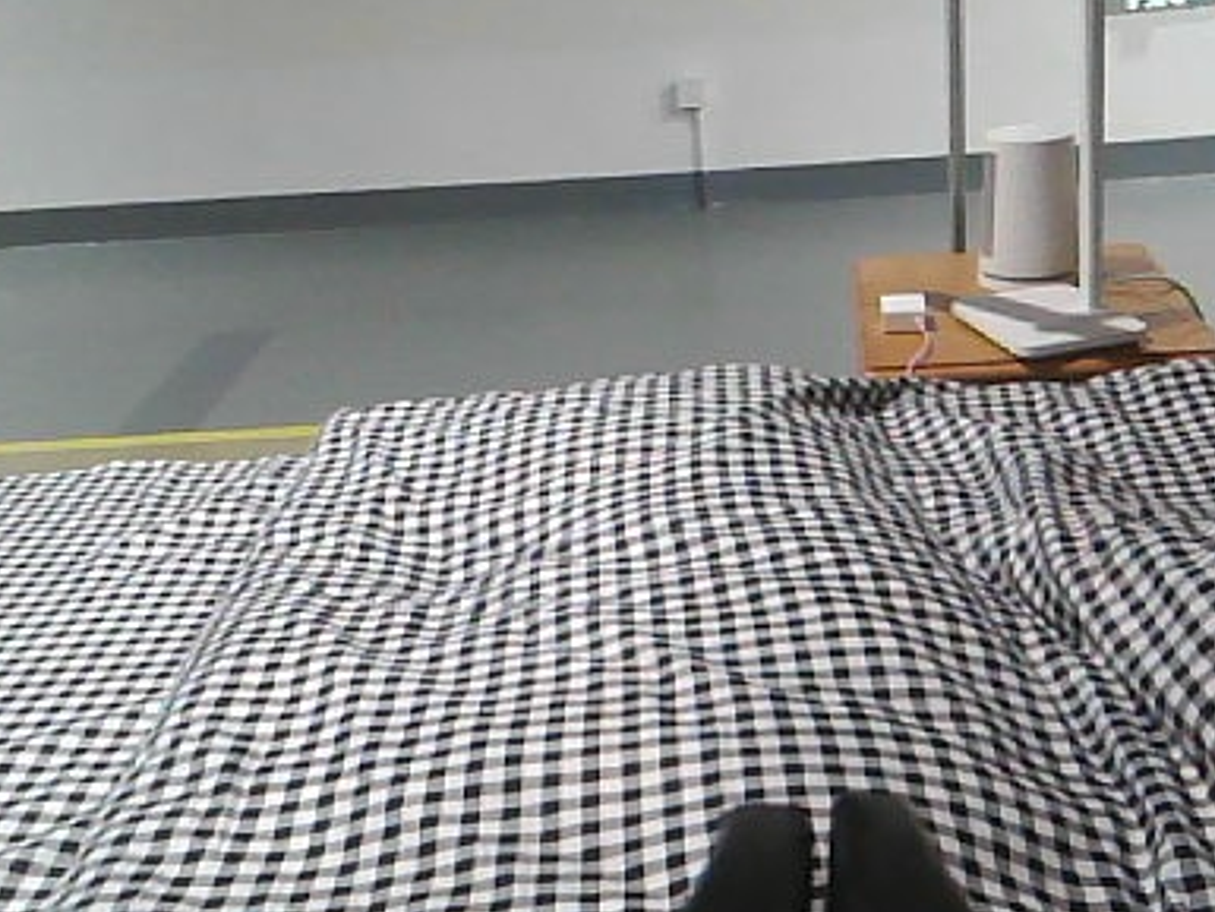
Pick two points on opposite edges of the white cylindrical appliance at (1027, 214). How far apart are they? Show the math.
Real span ≈ 18.1 cm
Edges: (1027, 127), (1027, 279)
Span in the image = 279 - 127 = 152 px
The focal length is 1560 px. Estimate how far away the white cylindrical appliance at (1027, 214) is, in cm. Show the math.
Depth = focal length × real span / span in the image = 1560 × 18.1 / 152 = 185.8 cm
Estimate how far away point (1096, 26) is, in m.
1.669
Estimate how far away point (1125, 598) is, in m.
0.992
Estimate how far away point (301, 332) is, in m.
3.751
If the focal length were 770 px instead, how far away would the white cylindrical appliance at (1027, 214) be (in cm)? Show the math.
Depth = focal length × real span / span in the image = 770 × 18.1 / 152 = 91.7 cm
